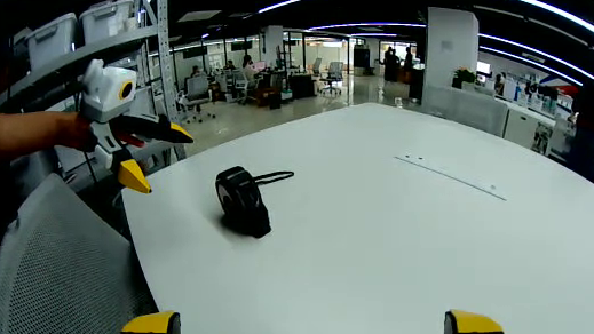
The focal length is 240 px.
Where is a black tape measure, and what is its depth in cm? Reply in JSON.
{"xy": [239, 198], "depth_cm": 32.5}
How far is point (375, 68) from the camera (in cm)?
520.0
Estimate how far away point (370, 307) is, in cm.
24.2
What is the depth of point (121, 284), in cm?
24.6
